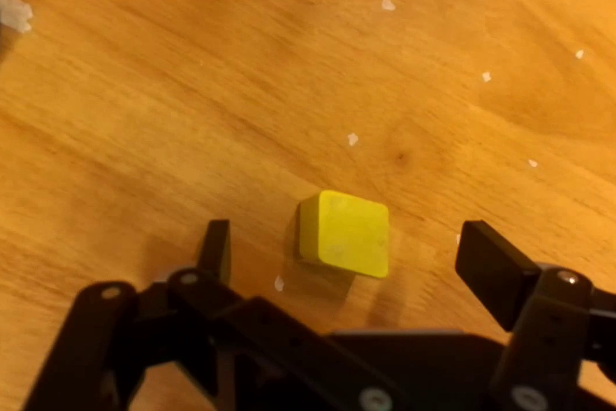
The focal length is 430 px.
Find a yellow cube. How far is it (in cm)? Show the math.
Location: (343, 233)
Opposite edges: (300, 220), (388, 242)
Size in the image = √((388 − 300)² + (242 − 220)²) = 91 px
Real size ≈ 4.0 cm
Depth = focal length × real size ÷ size in the image = 430 × 4.0 ÷ 91 = 18.9 cm
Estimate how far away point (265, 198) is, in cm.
19.8
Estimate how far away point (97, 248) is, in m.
0.183
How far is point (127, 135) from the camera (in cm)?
19.2
